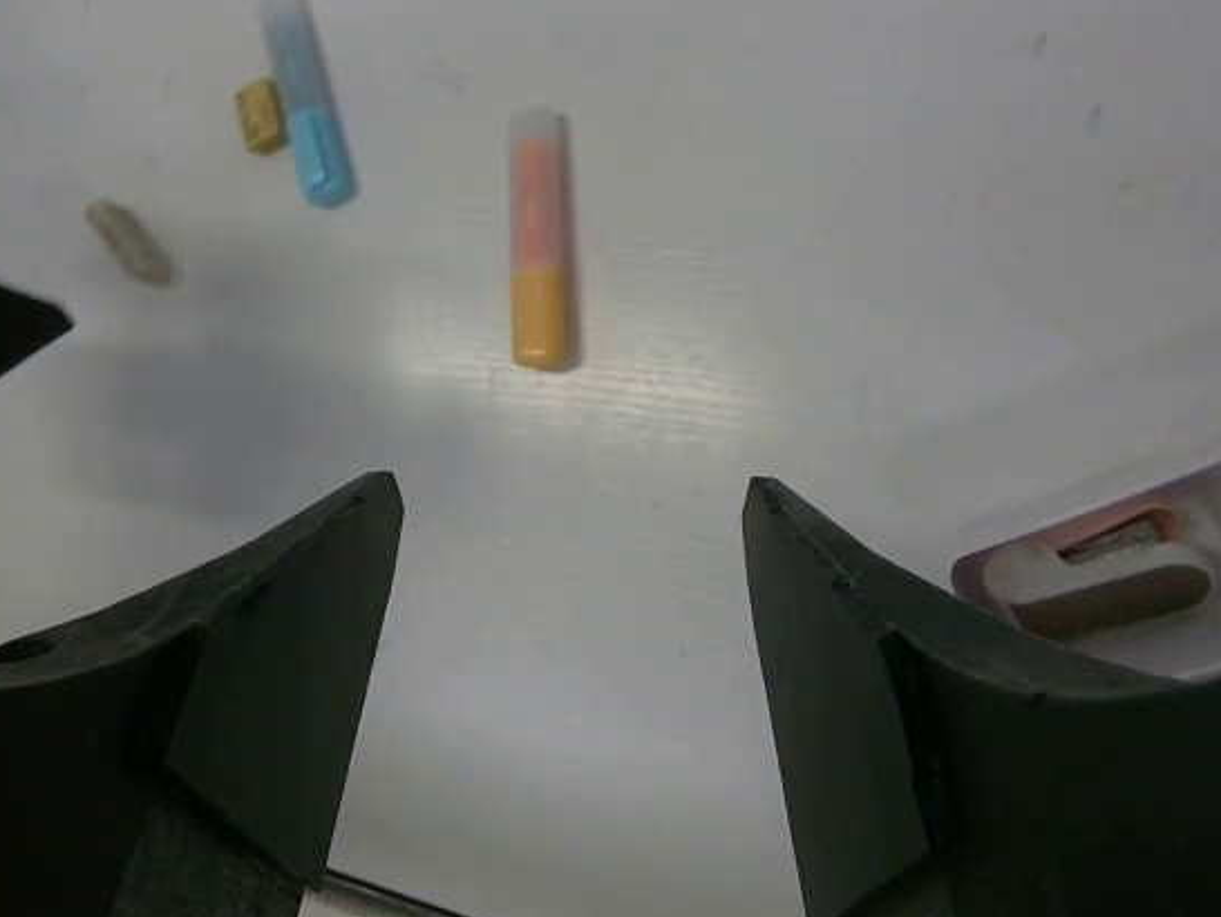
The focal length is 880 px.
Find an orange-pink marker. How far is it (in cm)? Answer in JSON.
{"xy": [540, 130], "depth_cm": 39.4}
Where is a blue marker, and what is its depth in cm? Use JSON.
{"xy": [316, 130], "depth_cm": 42.9}
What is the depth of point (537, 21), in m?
0.410
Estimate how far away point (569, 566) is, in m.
0.386
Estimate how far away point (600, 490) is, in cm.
38.4
